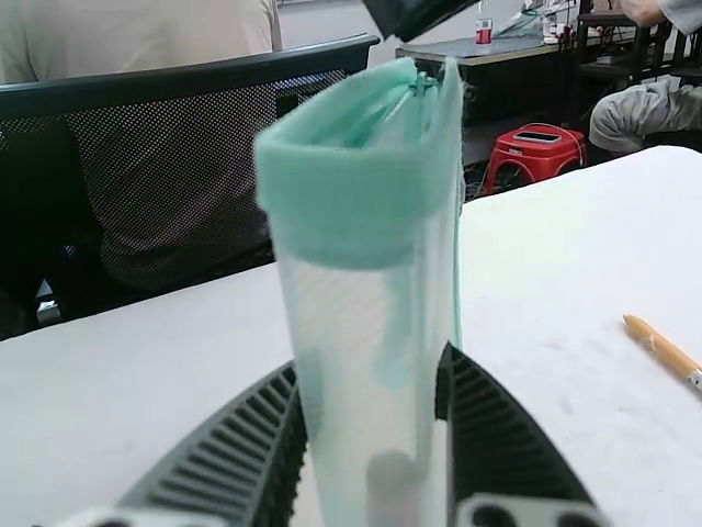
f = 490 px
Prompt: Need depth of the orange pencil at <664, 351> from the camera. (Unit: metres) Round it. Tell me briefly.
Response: Somewhere near 0.35 m.

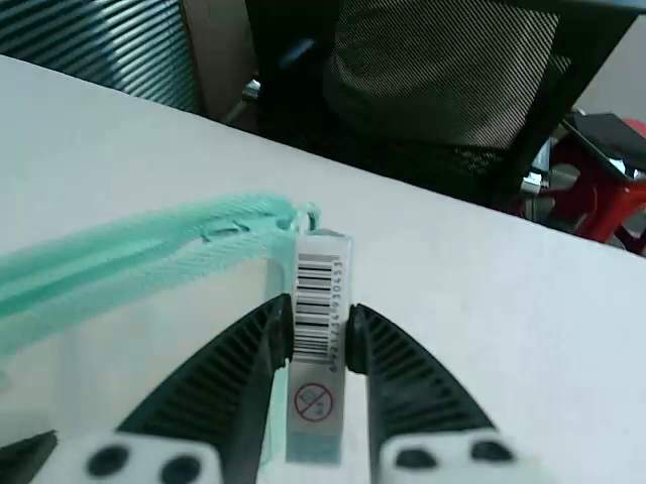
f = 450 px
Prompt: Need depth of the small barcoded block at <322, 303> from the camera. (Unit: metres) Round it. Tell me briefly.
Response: Somewhere near 0.14 m.

